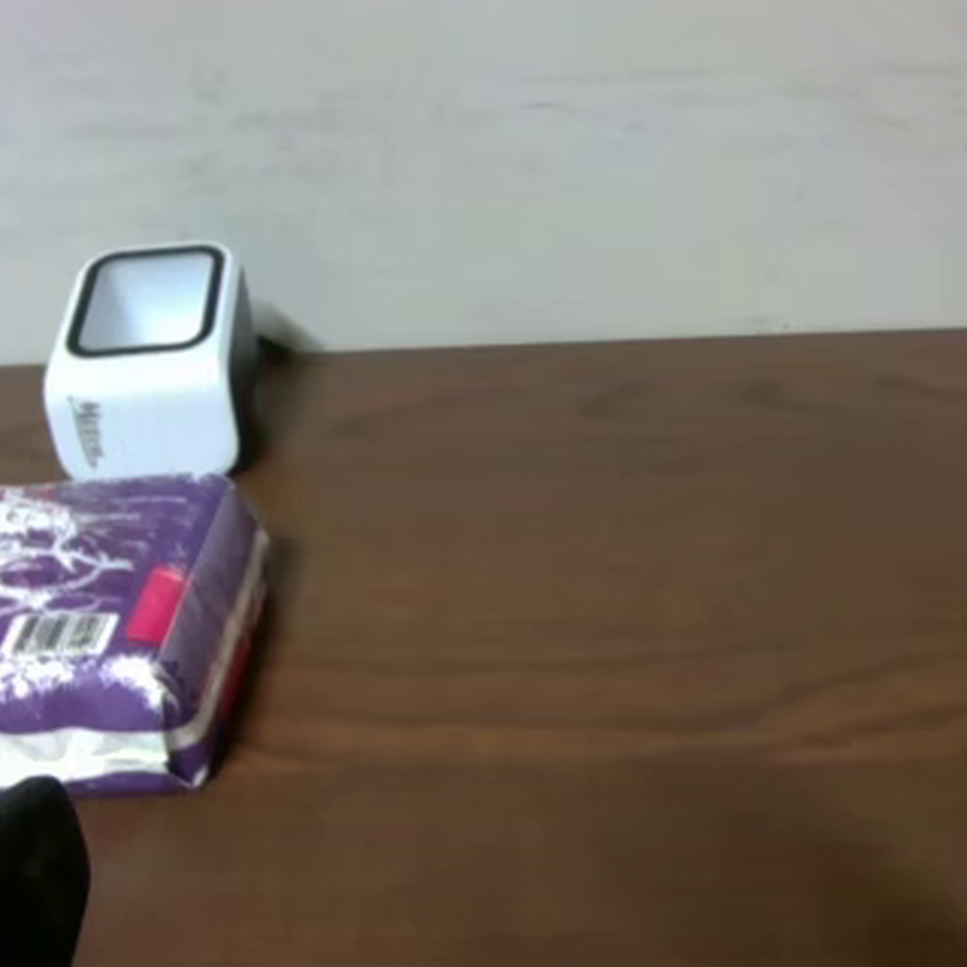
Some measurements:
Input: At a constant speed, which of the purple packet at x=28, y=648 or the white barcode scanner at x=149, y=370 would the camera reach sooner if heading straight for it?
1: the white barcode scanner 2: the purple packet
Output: 2
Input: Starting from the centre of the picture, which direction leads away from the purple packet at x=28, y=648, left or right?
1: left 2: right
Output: 2
